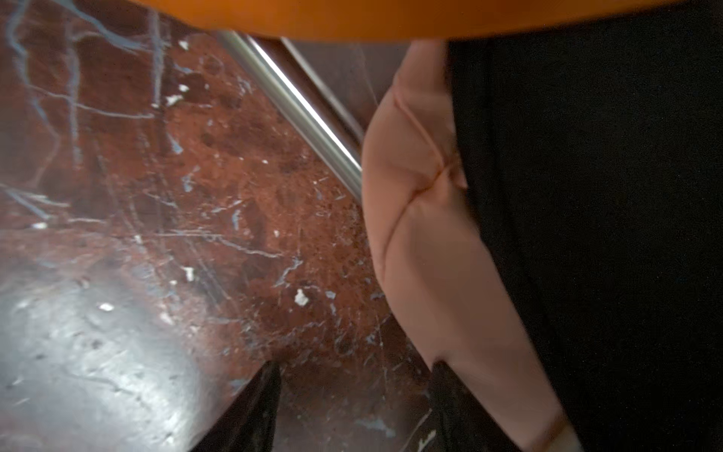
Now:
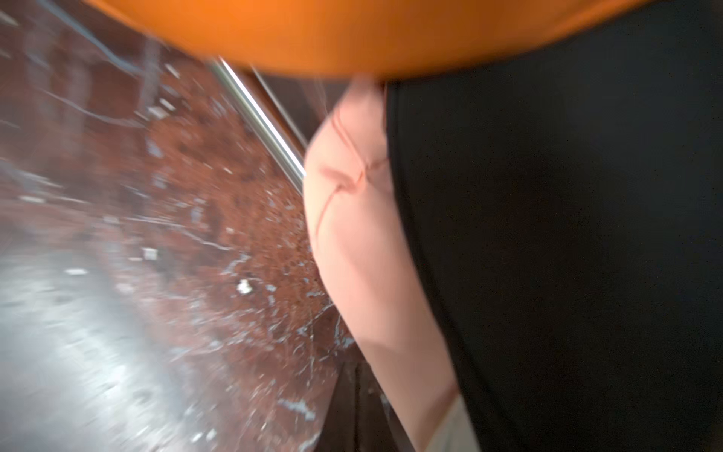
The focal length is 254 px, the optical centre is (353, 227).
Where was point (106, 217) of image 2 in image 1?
[132, 236]
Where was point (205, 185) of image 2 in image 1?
[241, 183]
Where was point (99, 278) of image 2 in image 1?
[136, 311]
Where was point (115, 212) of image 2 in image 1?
[141, 229]
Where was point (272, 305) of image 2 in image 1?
[335, 315]
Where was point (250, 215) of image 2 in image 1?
[297, 212]
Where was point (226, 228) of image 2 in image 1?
[272, 231]
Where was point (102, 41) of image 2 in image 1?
[94, 16]
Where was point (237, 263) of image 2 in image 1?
[289, 271]
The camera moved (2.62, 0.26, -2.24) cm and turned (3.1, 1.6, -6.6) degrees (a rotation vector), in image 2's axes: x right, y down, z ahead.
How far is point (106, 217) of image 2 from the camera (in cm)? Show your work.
Same point in image 1: (132, 236)
Lens distortion: small
Corrected for the turn = (132, 236) rotated by (-3.1, -1.6, 6.6) degrees = (119, 224)
Shift in x = 119 − 106 = 13 px
Pixels from centre = 119 − 353 = -234 px
Depth = (focal length × move right − pixels from centre × move ahead) / shift = (254 × 2.62 − (-234) × (-2.24)) / 13 = (665.48 − 524.16) / 13 = 141.32 / 13 = 10.9 cm
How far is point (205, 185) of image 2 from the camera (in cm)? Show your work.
Same point in image 1: (241, 183)
Lens distortion: small
Corrected for the turn = (241, 183) rotated by (-3.1, -1.6, 6.6) degrees = (239, 184)
Shift in x = 239 − 205 = 34 px
Pixels from centre = 239 − 353 = -114 px
Depth = (focal length × move right − pixels from centre × move ahead) / shift = (254 × 2.62 − (-114) × (-2.24)) / 34 = (665.48 − 255.36) / 34 = 410.12 / 34 = 12.1 cm
